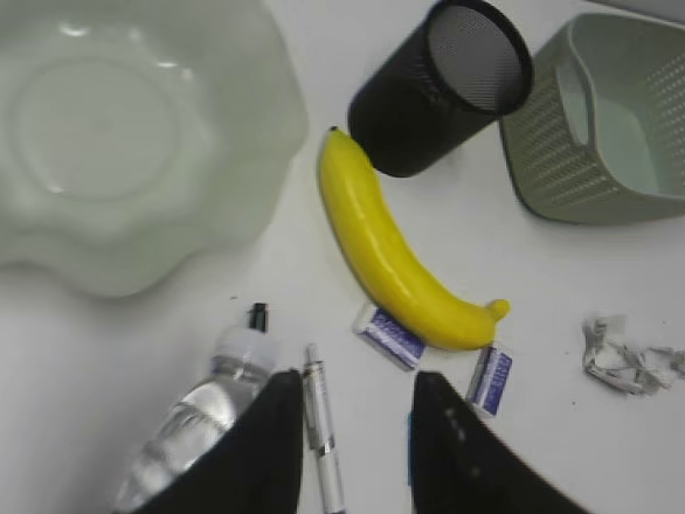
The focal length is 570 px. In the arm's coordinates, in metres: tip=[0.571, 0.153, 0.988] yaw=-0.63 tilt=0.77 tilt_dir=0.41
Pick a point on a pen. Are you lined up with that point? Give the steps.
Pen: pixel (323, 457)
Going straight down, the gripper lands at: (191, 424)
Offset right in the image: about 0.087 m
Offset up in the image: about -0.018 m
Image right, in the arm's axes = (cos(yaw), sin(yaw)) = (cos(-0.63), sin(-0.63)) = (0.808, -0.589)
Image up, in the arm's axes = (-sin(yaw), cos(yaw)) = (0.589, 0.808)
Move = offset right * image right + offset up * image up = 0.087 * (0.808, -0.589) + (-0.018) * (0.589, 0.808) = (0.060, -0.066) m
Target = tip + move = (0.571, 0.153) + (0.060, -0.066) = (0.631, 0.087) m
Length of the move = sqrt(0.060^2 + (-0.066)^2) = 0.089 m
Lined up (within 0.02 m)? 0.089 >= 0.02, so no
